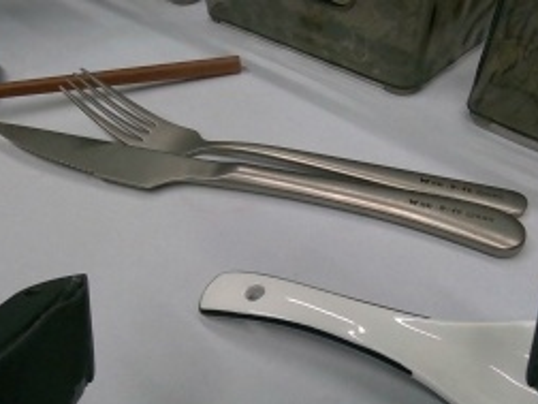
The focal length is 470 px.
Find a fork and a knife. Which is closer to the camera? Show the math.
Fork: pixel (135, 127), depth ≈ 21.1 cm
Knife: pixel (468, 223), depth ≈ 15.9 cm
Compare the depths: 15.9 < 21.1
Closer to the camera: knife
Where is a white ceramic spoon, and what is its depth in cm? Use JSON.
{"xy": [464, 358], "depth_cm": 12.8}
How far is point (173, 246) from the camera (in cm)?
16.7
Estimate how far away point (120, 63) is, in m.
0.258
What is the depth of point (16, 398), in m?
0.060
